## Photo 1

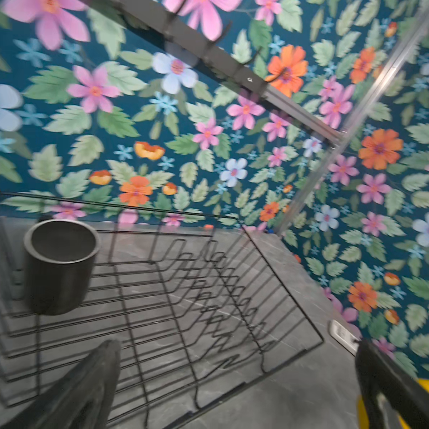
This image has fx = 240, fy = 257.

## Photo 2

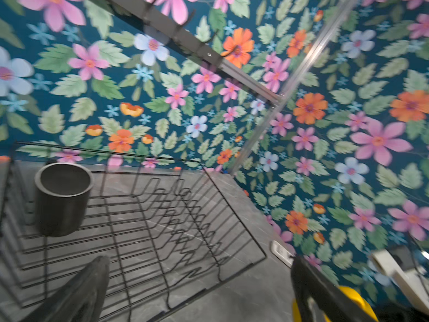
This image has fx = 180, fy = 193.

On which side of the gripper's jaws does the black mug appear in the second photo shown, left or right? left
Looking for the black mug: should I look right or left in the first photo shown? left
